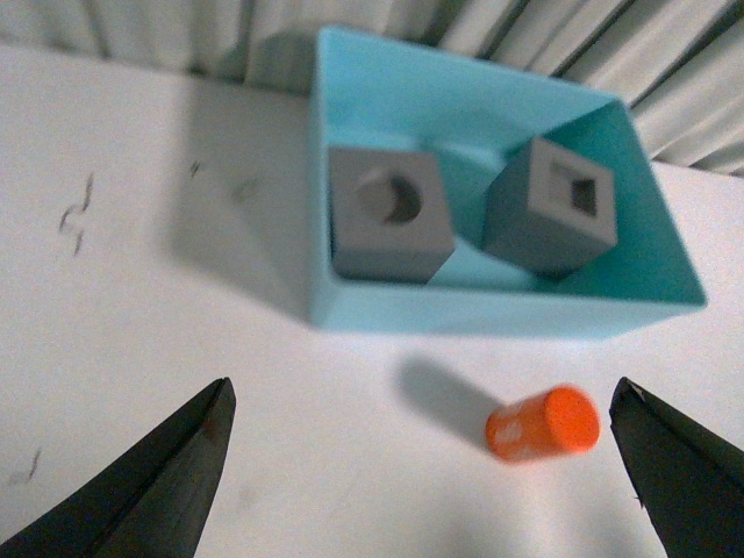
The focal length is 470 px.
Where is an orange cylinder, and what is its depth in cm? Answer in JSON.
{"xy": [542, 423], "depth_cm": 31.0}
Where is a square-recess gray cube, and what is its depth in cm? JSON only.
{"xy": [522, 233], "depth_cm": 41.1}
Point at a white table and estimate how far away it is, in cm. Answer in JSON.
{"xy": [150, 349], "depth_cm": 33.0}
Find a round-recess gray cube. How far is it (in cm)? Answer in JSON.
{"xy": [363, 237], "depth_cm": 32.3}
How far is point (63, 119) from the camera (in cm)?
38.6
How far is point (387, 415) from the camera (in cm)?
36.0
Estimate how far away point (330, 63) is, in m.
0.404
